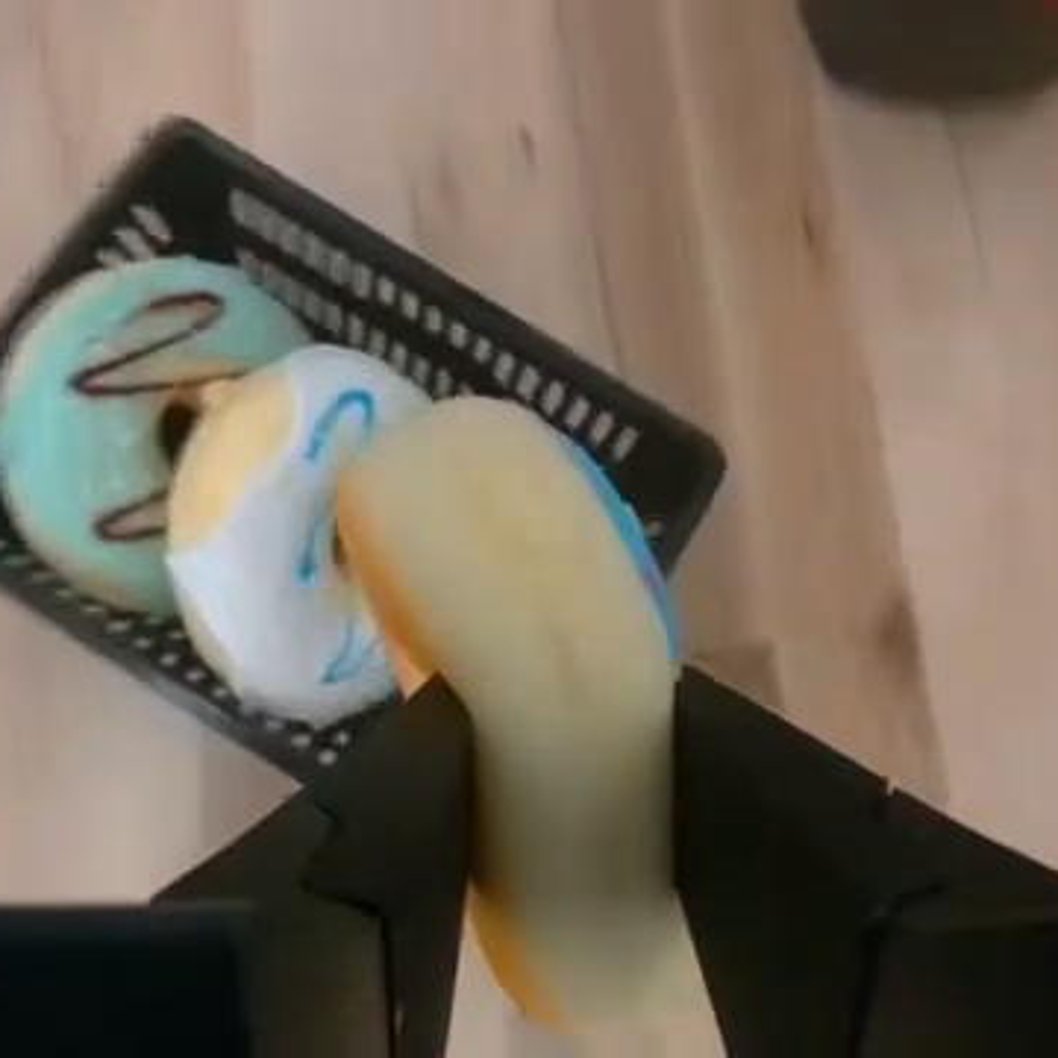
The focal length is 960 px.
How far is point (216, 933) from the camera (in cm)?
3.4
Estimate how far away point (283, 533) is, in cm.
18.6
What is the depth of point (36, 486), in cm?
19.8
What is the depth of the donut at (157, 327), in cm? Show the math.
Real span ≈ 7.6 cm
Edges: (51, 562), (199, 262)
Span in the image = sqrt((199 - 51)^2 + (562 - 262)^2) = 335 px
Depth = focal length * real span / span in the image = 960 * 7.6 / 335 = 21.8 cm
